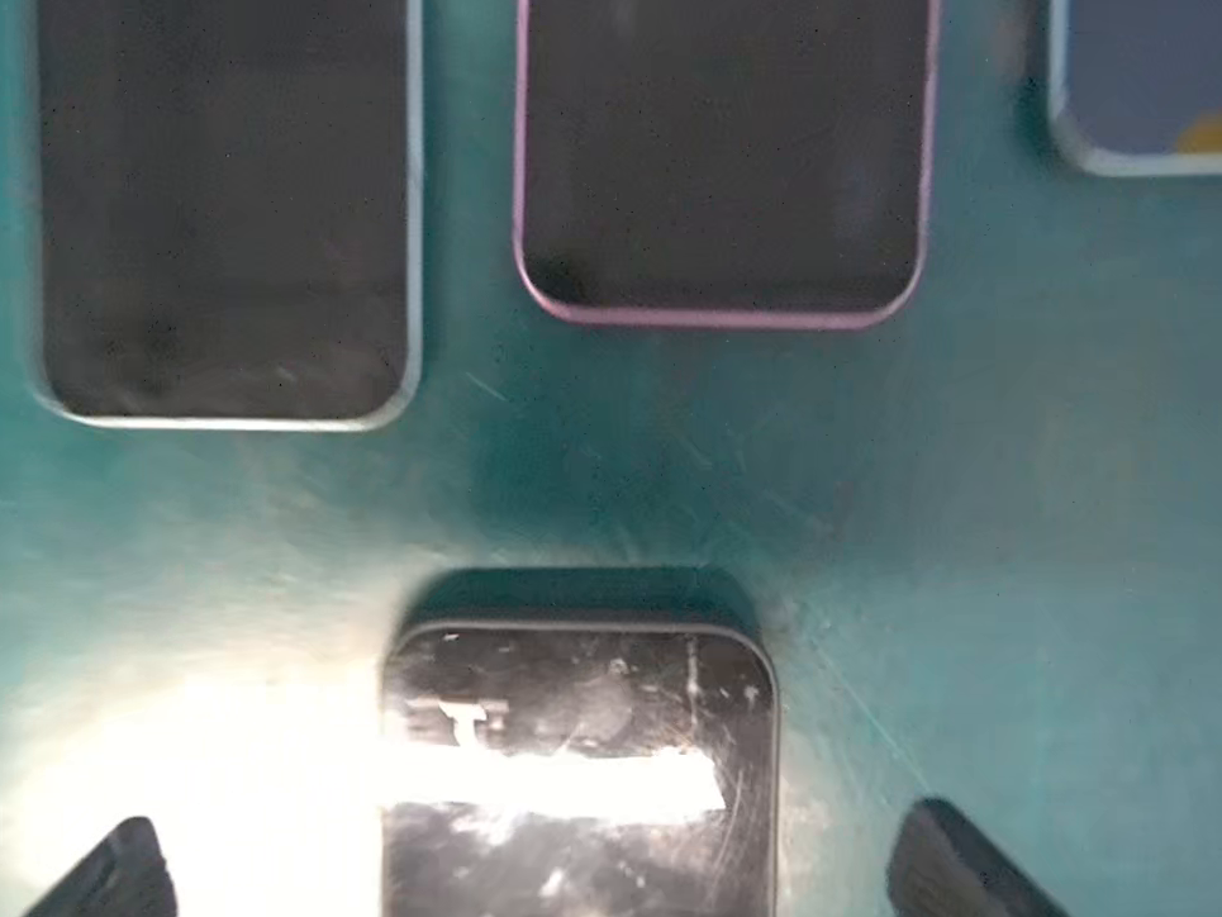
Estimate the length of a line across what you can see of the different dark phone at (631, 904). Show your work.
Physical size ≈ 7.0 cm
Edges: (384, 904), (771, 904)
Size in pixels = 771 - 384 = 387 px
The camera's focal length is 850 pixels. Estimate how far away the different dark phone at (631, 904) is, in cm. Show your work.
Distance = focal length × physical size / size in pixels = 850 × 7.0 / 387 = 15.4 cm
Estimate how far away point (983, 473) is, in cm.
15.6
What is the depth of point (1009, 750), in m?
0.16
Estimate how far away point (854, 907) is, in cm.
16.1
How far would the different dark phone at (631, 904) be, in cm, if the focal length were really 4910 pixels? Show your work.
Distance = focal length × physical size / size in pixels = 4910 × 7.0 / 387 = 88.8 cm
